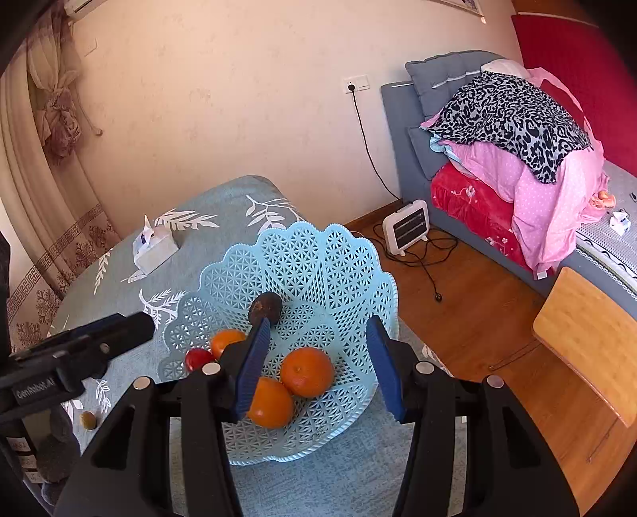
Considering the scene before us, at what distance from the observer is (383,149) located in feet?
4.532

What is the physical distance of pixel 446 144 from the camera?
41.05 inches

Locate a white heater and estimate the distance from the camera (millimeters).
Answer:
(406, 230), 1263 millimeters

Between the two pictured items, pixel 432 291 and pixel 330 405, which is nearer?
pixel 330 405

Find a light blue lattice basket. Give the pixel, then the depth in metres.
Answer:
(319,254), 0.235 metres

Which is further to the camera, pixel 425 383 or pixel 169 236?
pixel 169 236

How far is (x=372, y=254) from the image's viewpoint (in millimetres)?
177

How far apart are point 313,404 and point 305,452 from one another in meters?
0.063

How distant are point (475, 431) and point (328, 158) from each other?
1.394 m

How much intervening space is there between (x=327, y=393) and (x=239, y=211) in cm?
41.1

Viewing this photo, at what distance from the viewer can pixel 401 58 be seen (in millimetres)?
1085

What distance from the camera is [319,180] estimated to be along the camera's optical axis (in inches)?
52.92

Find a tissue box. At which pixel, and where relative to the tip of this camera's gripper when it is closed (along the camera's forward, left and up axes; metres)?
(154,248), offset (0.270, 0.311, 0.060)

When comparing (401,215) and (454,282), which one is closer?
(454,282)

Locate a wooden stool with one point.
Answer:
(589,338)

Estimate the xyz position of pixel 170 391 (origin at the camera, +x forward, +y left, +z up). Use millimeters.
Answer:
(66, 51, -46)

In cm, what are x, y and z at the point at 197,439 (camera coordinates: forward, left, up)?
(4.5, 3.0, -4.6)

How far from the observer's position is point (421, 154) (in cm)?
120.3

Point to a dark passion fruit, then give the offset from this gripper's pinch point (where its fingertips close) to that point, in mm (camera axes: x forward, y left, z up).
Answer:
(266, 307), offset (89, 46, -6)

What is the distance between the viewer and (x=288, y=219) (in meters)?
0.380

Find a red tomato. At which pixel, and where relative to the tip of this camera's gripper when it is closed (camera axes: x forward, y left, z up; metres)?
(198, 358), offset (0.050, 0.100, -0.046)

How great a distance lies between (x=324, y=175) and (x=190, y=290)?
1.160 m

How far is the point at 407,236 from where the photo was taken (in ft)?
4.210
